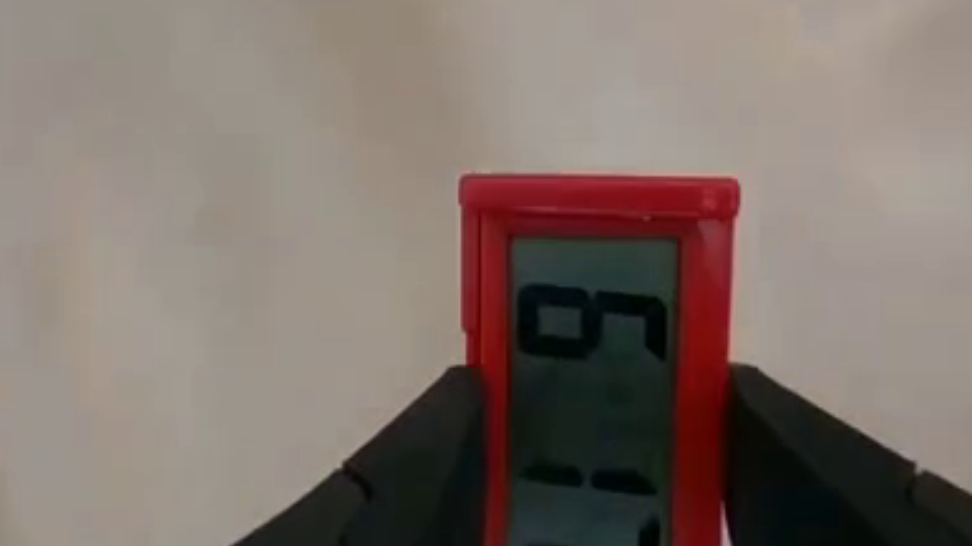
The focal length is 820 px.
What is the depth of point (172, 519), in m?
0.236
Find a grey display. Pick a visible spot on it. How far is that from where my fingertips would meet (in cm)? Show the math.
Where the fingertips would meet: at (600, 404), depth: about 10.9 cm
Grey display: at (593, 283), depth: about 10.1 cm
Ahead = object depth - fingertip depth = 10.1 - 10.9 = -0.8 cm
Right of the fingertips: about -0.2 cm
Down from the fingertips: about -1.6 cm
Total distance = sqrt(ahead^2 + right^2 + down^2) = sqrt((-0.8)^2 + (-0.2)^2 + (-1.6)^2) = 1.8 cm
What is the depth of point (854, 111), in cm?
21.9
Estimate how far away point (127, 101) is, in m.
0.254
